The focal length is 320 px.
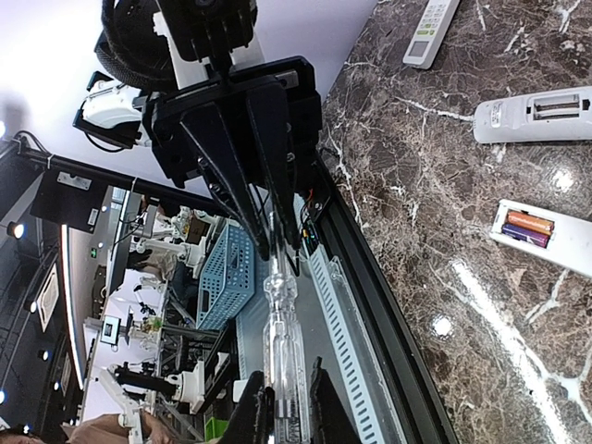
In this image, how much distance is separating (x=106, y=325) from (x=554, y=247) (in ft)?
12.210

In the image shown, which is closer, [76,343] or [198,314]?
[198,314]

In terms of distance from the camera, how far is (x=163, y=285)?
332.9 centimetres

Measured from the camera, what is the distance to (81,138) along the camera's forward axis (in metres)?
0.668

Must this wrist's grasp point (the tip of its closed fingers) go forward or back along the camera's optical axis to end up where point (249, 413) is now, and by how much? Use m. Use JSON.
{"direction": "back", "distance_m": 0.028}

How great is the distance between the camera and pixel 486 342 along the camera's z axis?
0.220 metres

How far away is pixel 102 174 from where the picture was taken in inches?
28.52

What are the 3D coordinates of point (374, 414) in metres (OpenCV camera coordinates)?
(0.098, 0.216, 0.303)

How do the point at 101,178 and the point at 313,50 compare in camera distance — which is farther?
the point at 101,178

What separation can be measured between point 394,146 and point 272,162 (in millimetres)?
326

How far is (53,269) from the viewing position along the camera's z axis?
161.22 inches

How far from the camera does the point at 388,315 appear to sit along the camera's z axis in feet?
1.126

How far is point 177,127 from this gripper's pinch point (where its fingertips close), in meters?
0.133

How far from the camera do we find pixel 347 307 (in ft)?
1.350

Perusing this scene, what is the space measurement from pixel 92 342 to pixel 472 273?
3830 mm

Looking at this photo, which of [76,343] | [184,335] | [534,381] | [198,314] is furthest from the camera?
[76,343]

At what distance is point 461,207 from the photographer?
0.940ft

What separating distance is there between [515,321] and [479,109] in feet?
0.659

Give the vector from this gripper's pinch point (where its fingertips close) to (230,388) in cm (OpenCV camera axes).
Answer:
(-15.2, 39.6, 67.1)

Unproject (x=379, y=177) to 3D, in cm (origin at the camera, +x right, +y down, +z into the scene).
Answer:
(12.9, -6.3, 42.8)

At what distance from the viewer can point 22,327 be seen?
3.377 metres

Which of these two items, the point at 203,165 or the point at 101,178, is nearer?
the point at 203,165

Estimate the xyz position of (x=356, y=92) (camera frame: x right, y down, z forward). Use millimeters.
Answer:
(130, -243, 552)

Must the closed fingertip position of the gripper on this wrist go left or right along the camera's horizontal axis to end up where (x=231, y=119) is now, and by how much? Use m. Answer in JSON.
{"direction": "left", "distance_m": 0.030}

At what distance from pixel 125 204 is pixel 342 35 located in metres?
0.764

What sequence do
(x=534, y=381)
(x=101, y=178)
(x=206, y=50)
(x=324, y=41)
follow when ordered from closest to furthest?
(x=206, y=50)
(x=534, y=381)
(x=324, y=41)
(x=101, y=178)

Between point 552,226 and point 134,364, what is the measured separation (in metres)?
3.704
